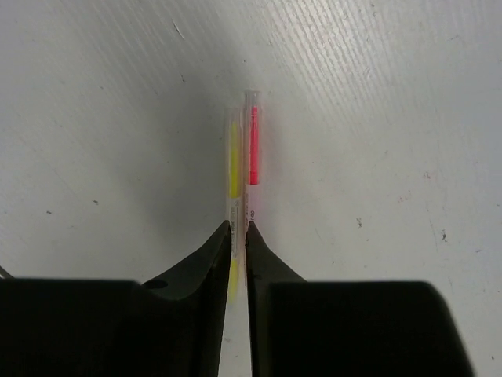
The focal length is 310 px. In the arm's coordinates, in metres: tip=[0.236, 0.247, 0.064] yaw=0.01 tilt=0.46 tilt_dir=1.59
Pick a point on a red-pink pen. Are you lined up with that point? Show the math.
Red-pink pen: at (252, 110)
Where the gripper would land: (241, 187)
Error right in the picture ≈ 0.006 m
Error up in the picture ≈ 0.048 m
Picture right, in the arm's axes = (cos(yaw), sin(yaw)) = (cos(0.01), sin(0.01)) = (1.000, 0.010)
Picture up, in the arm's axes = (-sin(yaw), cos(yaw)) = (-0.010, 1.000)
Move = error right × picture right + error up × picture up = 0.006 × (1.000, 0.010) + 0.048 × (-0.010, 1.000) = (0.006, 0.048) m
Goal = tip + move = (0.236, 0.247) + (0.006, 0.048) = (0.242, 0.295) m
Distance to move = √(0.006² + 0.048²) = 0.048 m
Lined up (within 0.02 m)? 0.048 ≥ 0.02, so no
